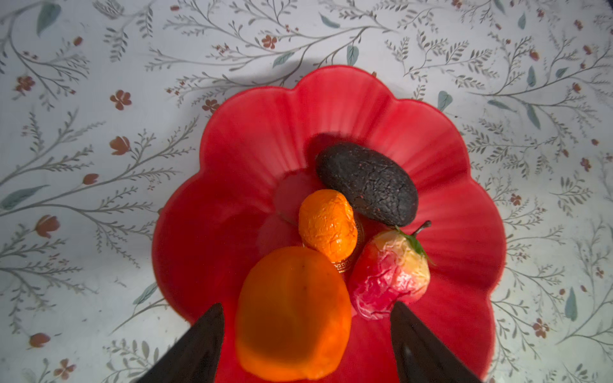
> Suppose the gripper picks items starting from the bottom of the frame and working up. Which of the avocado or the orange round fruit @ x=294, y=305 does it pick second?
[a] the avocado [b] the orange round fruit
[a]
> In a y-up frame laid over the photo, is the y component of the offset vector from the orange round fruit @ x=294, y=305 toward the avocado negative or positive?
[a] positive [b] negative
[a]
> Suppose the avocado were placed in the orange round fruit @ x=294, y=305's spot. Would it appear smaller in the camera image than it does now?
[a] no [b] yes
[a]
